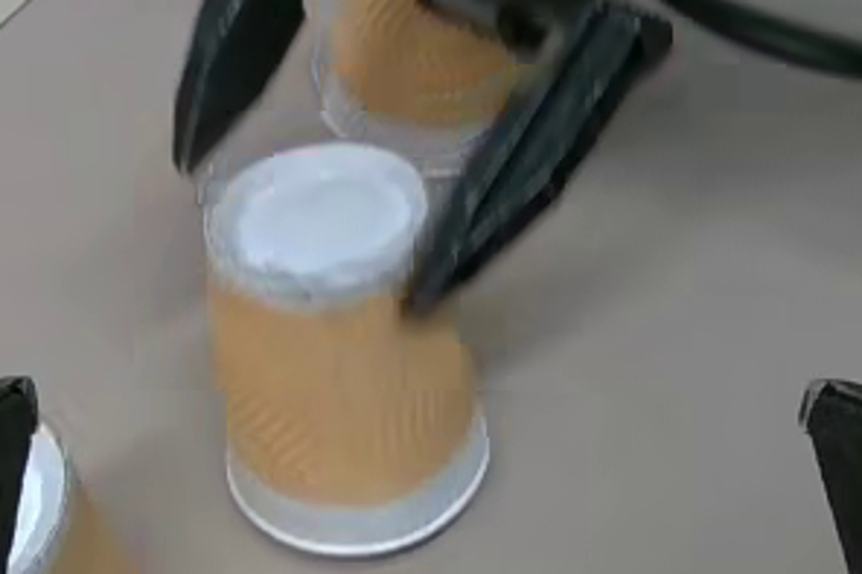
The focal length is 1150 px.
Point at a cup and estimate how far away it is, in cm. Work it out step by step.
Pixel: (356, 429)
Edges: (319, 148), (370, 555)
Size in pixels = √((370 - 319)² + (555 - 148)²) = 410 px
Real size ≈ 10.3 cm
Depth = focal length × real size / size in pixels = 1150 × 10.3 / 410 = 28.9 cm
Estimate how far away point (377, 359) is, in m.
0.257
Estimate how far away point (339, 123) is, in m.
0.382
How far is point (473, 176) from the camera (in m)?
0.250
